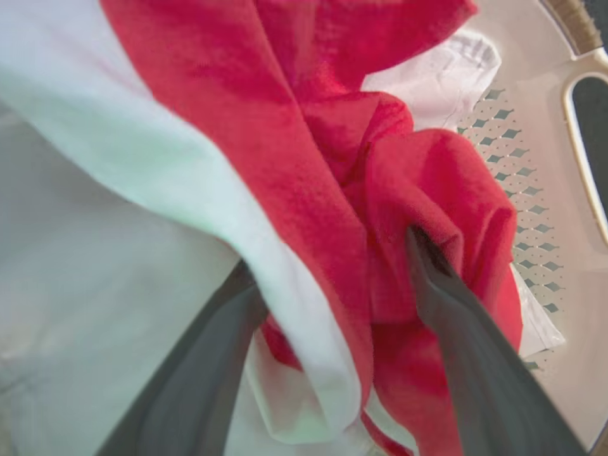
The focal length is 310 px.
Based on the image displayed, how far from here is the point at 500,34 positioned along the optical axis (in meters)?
0.14

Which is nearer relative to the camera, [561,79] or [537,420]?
[537,420]

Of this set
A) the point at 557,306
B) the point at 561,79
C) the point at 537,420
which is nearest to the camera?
the point at 537,420

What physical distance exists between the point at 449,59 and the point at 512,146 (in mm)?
69

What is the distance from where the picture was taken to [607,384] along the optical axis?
13.8 centimetres

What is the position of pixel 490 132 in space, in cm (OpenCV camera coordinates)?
(12.1, -6.2, 18.6)

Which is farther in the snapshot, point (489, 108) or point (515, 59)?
point (489, 108)

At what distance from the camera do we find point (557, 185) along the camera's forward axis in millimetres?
166

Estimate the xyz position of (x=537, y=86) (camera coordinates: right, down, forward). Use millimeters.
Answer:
(127, -77, 152)

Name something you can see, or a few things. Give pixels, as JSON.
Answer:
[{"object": "clothing", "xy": [309, 127]}]

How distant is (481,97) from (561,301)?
5.38 inches

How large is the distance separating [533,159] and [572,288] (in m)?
0.08

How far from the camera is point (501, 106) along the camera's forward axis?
17.3 cm

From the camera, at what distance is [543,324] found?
0.18m

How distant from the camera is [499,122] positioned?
179mm

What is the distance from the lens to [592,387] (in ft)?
0.46

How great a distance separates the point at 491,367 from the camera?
59 mm

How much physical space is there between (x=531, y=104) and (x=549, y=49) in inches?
1.18
